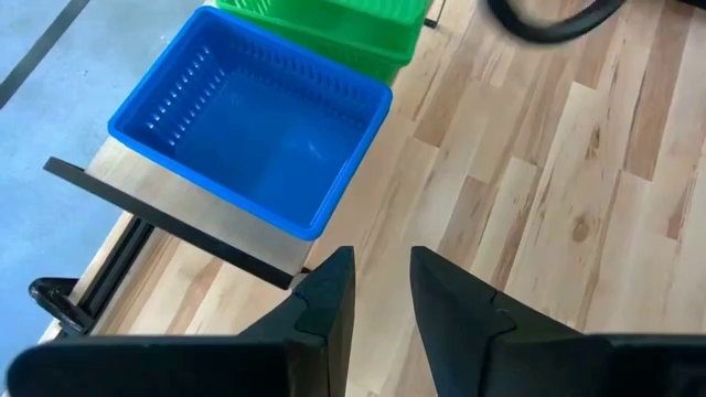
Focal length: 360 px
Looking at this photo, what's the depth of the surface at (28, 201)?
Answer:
129.6 cm
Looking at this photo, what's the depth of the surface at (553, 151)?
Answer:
46.4 cm
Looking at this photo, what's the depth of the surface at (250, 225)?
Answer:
28.1 cm
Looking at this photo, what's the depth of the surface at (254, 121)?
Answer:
29.3 cm
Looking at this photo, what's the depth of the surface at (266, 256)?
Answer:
27.5 cm
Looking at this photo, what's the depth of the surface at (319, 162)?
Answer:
28.5 cm
